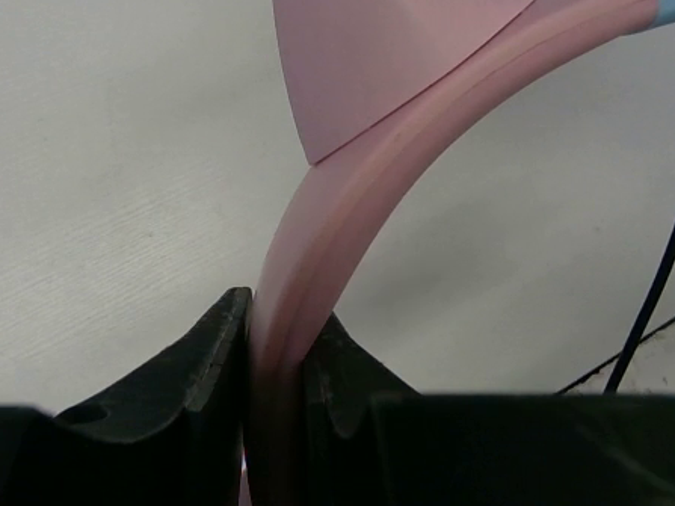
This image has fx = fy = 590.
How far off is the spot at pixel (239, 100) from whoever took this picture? about 43.1 centimeters
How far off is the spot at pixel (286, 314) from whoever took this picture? about 10.5 centimeters
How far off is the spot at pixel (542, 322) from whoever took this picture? about 47.3 centimeters
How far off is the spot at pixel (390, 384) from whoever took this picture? about 8.8 centimeters
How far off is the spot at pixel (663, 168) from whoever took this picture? about 51.9 centimeters
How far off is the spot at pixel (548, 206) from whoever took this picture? about 48.6 centimeters
